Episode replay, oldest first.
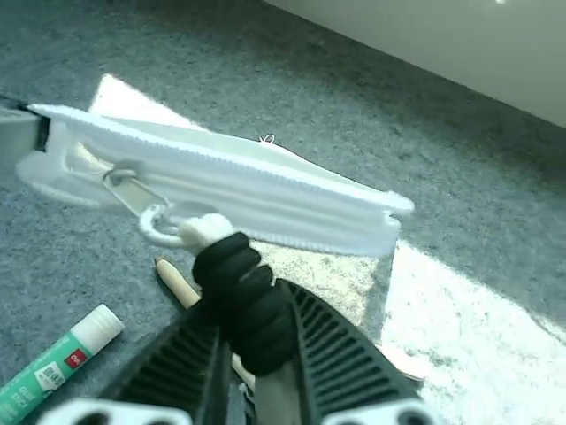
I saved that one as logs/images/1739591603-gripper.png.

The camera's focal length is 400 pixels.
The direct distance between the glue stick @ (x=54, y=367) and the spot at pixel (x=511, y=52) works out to four hundred forty-two millimetres.
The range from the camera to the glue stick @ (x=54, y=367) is two hundred eight millimetres.
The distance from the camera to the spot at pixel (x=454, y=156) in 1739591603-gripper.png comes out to three hundred sixty-one millimetres.
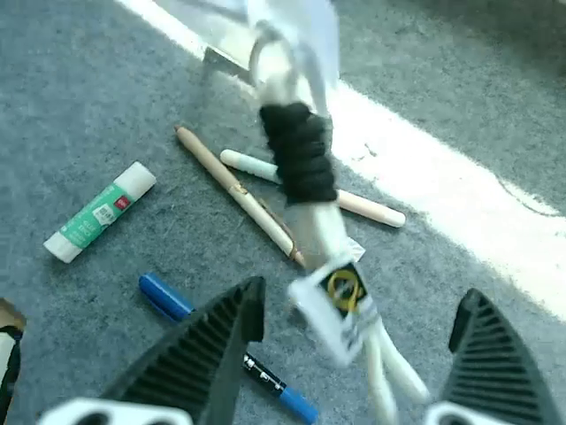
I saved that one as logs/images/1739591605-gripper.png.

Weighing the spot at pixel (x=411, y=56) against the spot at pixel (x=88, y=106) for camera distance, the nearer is the spot at pixel (x=88, y=106).
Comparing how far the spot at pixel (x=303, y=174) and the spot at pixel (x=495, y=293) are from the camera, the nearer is the spot at pixel (x=303, y=174).
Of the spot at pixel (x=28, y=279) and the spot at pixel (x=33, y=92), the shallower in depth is the spot at pixel (x=28, y=279).
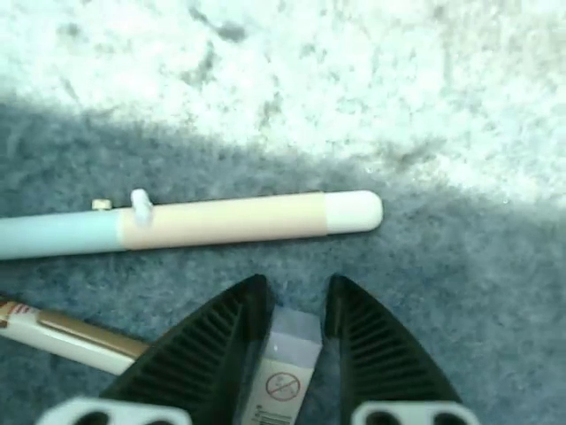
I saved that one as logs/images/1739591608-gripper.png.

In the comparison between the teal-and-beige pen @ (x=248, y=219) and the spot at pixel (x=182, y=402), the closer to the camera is the spot at pixel (x=182, y=402).
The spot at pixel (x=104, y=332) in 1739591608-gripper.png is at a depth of one hundred twenty-four millimetres.
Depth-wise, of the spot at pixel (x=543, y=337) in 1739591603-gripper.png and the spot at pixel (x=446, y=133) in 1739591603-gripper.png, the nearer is the spot at pixel (x=543, y=337) in 1739591603-gripper.png.
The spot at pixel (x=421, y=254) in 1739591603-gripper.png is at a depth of two hundred ninety-two millimetres.
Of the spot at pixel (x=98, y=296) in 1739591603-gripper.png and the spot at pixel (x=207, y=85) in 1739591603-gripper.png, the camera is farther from the spot at pixel (x=207, y=85) in 1739591603-gripper.png.
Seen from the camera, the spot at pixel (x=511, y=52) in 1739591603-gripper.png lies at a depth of three hundred eighty-two millimetres.
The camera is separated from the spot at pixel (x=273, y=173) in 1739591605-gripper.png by two hundred eighty-nine millimetres.
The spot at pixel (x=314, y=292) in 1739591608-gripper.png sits one hundred twenty-two millimetres from the camera.
